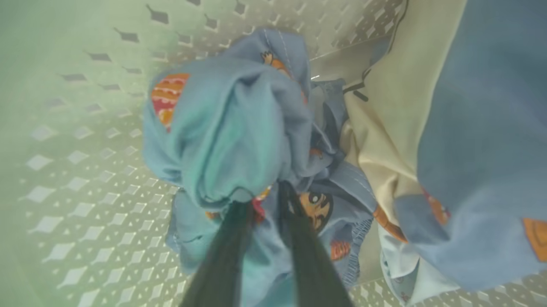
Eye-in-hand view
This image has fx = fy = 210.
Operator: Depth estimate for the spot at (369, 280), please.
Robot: 7.4 in
